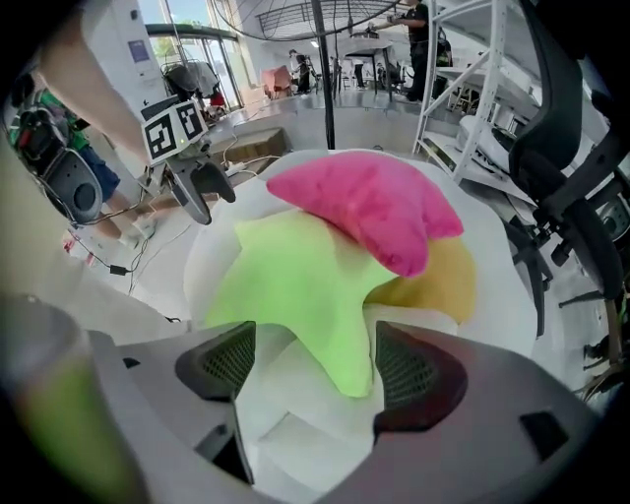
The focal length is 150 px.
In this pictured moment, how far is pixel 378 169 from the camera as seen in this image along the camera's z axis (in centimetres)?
16.6

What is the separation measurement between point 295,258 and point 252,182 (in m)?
0.419

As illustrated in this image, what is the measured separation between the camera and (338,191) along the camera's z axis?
0.617ft

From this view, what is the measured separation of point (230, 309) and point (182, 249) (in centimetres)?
72.1

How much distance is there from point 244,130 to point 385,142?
45.96 inches

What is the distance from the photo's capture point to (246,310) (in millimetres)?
199

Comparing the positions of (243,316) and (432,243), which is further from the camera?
(432,243)

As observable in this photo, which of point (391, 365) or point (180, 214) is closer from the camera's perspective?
point (391, 365)

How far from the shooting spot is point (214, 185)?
0.873 ft

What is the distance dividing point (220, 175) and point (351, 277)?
30.8 cm

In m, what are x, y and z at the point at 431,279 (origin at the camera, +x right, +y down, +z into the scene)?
(0.228, 0.059, 0.233)

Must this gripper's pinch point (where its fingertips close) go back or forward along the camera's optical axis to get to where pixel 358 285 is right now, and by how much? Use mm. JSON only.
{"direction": "forward", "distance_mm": 85}

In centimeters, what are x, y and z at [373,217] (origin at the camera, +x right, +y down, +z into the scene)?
(6.6, -3.2, 14.7)

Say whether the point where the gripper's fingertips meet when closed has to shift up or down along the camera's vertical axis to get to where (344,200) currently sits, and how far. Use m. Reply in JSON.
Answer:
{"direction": "up", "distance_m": 0.114}

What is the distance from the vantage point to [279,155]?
1.024m

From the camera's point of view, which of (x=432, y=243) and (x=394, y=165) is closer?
(x=394, y=165)

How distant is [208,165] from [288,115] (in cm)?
111.6

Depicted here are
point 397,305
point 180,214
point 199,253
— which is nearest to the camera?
point 397,305

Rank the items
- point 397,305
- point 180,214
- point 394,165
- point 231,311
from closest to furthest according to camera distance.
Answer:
point 394,165, point 231,311, point 397,305, point 180,214

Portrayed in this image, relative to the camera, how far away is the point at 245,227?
0.328m

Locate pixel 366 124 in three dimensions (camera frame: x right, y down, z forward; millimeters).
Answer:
(422, -926, 893)

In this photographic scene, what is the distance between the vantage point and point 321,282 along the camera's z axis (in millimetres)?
187

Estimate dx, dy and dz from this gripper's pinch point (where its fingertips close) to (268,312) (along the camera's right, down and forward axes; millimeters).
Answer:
(-52, 37, 88)

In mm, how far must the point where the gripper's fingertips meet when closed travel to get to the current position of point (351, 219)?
123

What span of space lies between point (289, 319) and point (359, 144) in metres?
1.321

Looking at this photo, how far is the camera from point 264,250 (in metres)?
0.222

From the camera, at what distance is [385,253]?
127 millimetres
